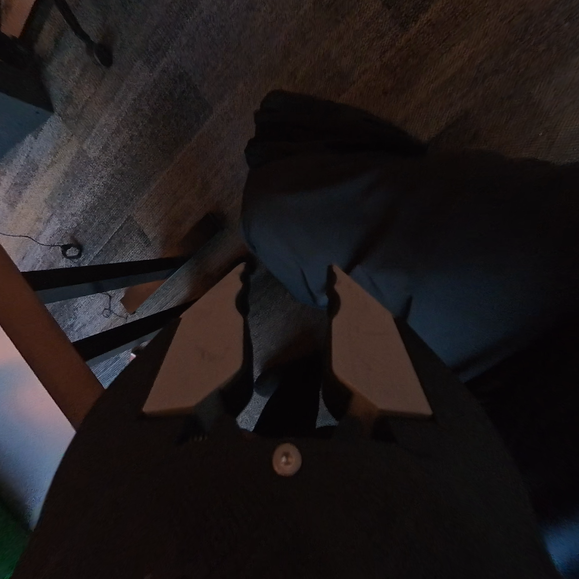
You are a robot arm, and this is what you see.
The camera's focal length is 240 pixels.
How far back from the lens is the spot at pixel (330, 346) (inches)? Answer in a sentence.
Measured from the camera, the spot at pixel (330, 346) is 3.2 in away.
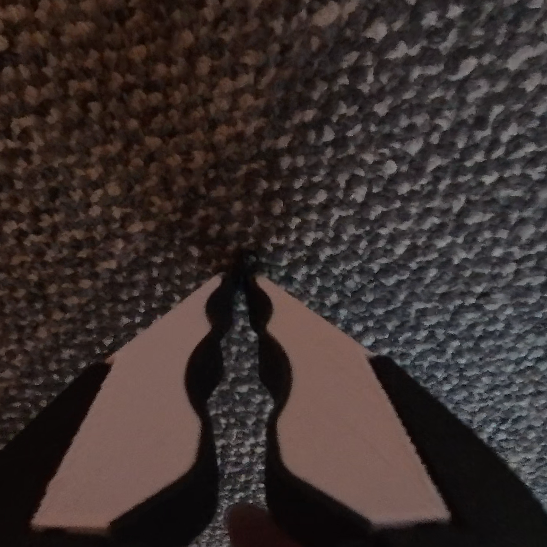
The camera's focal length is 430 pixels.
How far back from the lens is the spot at pixel (176, 167) (inches)? Answer in a sentence.
Measured from the camera, the spot at pixel (176, 167) is 5.4 in away.
